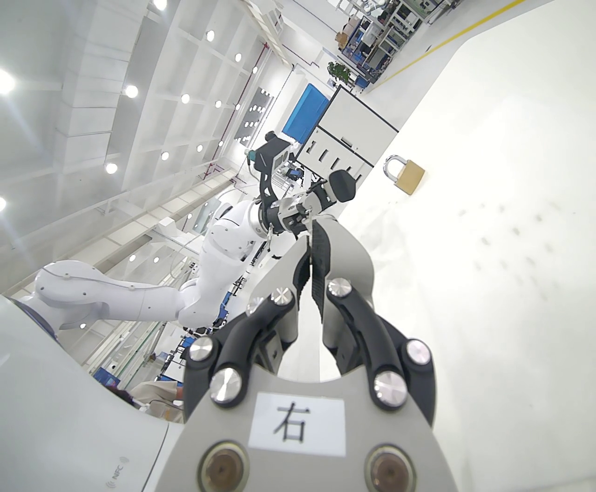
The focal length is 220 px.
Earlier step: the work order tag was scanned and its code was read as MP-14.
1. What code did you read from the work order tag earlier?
MP-14
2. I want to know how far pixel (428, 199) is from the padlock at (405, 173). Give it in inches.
2.5 inches
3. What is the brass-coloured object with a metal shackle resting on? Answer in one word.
Table
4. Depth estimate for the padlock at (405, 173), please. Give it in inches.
12.9 inches
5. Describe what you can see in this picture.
Your gripper, labelled with the character 右, is in front of a white table with a brass padlock on it, with another white robot arm to the left in a large, brightly lit workshop.
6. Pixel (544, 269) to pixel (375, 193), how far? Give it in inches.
13.2 inches
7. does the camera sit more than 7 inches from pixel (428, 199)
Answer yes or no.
yes
